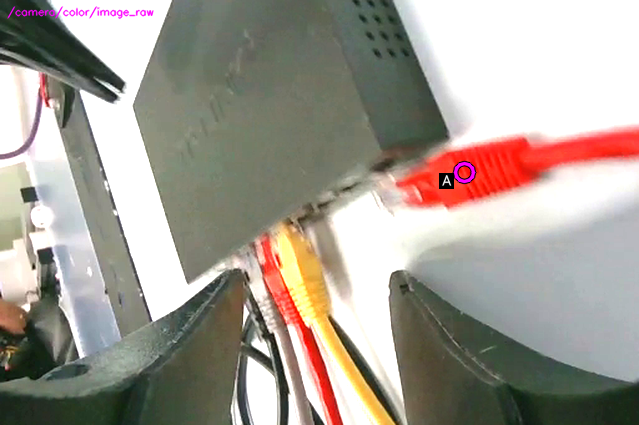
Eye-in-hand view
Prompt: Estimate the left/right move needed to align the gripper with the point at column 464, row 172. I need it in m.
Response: 0.035 m right.

